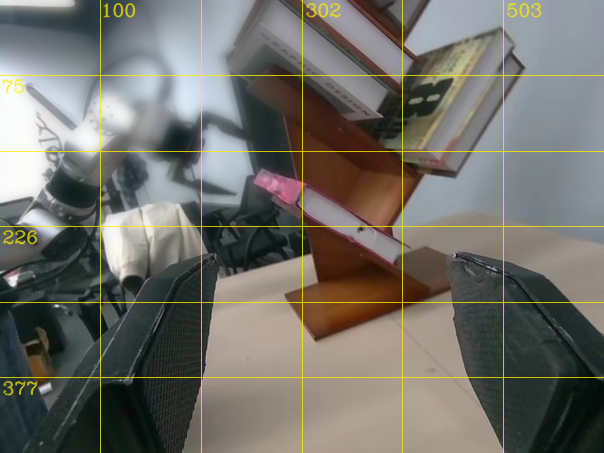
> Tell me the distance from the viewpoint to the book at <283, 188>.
494 millimetres
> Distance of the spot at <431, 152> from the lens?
434 millimetres
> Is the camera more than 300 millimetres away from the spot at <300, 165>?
yes
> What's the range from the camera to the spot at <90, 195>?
503 millimetres
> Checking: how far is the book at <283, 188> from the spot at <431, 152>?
189 millimetres
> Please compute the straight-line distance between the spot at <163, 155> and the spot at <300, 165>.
225 millimetres
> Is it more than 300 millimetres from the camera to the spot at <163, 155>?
yes
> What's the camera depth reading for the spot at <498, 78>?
436 millimetres
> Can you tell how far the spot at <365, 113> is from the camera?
434 millimetres
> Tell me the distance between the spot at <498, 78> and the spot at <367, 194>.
242 millimetres
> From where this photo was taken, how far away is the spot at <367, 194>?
602 millimetres
